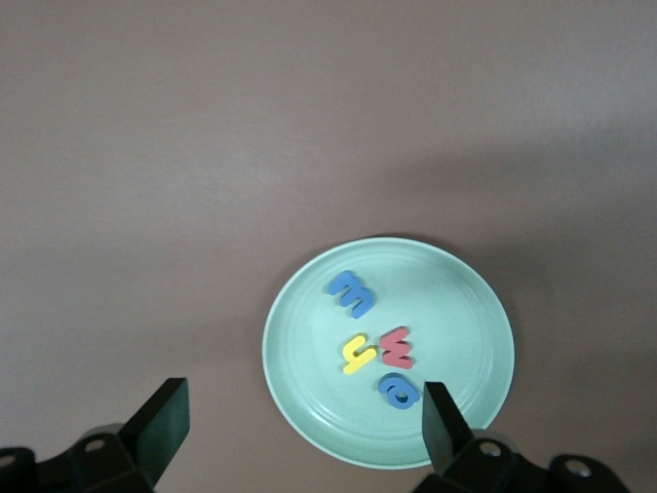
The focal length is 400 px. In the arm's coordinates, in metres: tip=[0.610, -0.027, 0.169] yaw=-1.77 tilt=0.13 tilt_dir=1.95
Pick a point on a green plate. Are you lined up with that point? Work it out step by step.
Green plate: pixel (452, 308)
Spot straight below the gripper: (341, 293)
Offset right in the image ≈ 0.091 m
Offset up in the image ≈ -0.012 m
Image right, in the arm's axes = (cos(yaw), sin(yaw)) = (cos(-1.77), sin(-1.77)) = (-0.198, -0.980)
Image up, in the arm's axes = (-sin(yaw), cos(yaw)) = (0.980, -0.198)
Move = offset right × image right + offset up × image up = 0.091 × (-0.198, -0.980) + (-0.012) × (0.980, -0.198) = (-0.030, -0.087) m
Goal = tip + move = (0.610, -0.027) + (-0.030, -0.087) = (0.580, -0.114) m
Distance to move = √((-0.030)² + (-0.087)²) = 0.092 m
Lined up (within 0.02 m)? 0.092 ≥ 0.02, so no
